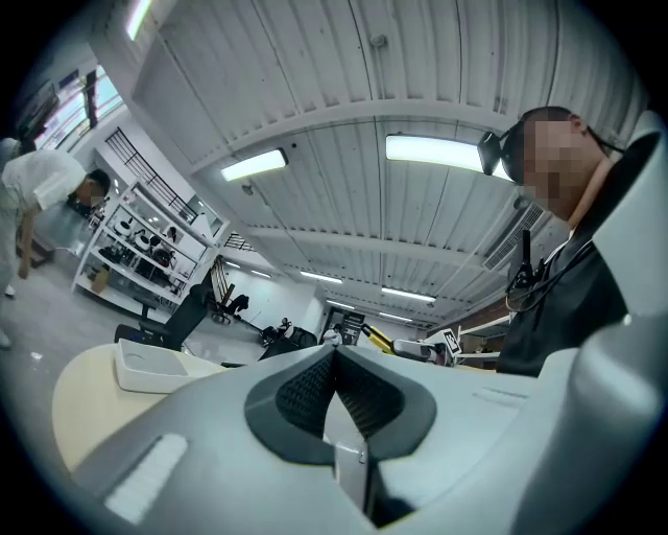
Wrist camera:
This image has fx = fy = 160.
Seen from the camera, point column 364, row 198 lies at a depth of 6.7 ft.
The depth of point column 291, row 305 is 18.3 ft.
The distance from point column 257, row 195 to point column 277, row 307 is 13.7 ft.
In this image, the depth of point column 257, row 195 is roughly 8.8 ft.
